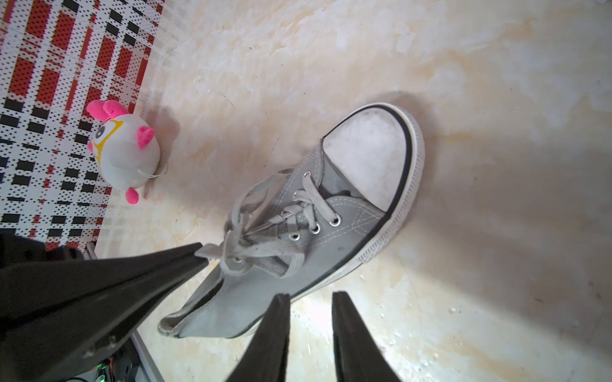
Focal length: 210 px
The point at <252, 152> — depth? [mm] Roughly is fine. Just the number.

269

The point at <239, 46> — depth? [mm] Roughly is fine. Just the number.

325

The point at <108, 145> — depth? [mm] Roughly is fine. Just the number.

344

